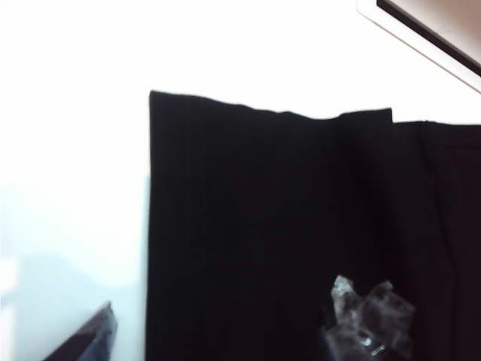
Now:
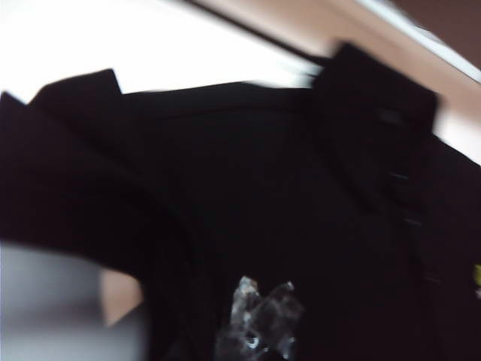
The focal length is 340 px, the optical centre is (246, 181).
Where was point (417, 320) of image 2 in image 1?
out of view
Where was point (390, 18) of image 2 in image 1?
out of view
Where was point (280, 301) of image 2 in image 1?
moved
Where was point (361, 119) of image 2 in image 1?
out of view
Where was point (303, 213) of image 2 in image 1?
out of view
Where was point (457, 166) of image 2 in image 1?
out of view
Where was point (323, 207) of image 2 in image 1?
out of view
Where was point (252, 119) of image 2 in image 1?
out of view
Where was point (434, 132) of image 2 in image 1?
out of view
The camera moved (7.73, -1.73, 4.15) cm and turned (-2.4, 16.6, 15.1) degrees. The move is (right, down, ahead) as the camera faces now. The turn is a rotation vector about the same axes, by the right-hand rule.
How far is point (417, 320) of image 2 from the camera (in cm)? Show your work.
In image 1: out of view, so can't triangulate
Depth ≈ 23.9 cm
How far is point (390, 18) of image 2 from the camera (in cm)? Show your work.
In image 1: out of view, so can't triangulate
Depth ≈ 45.0 cm
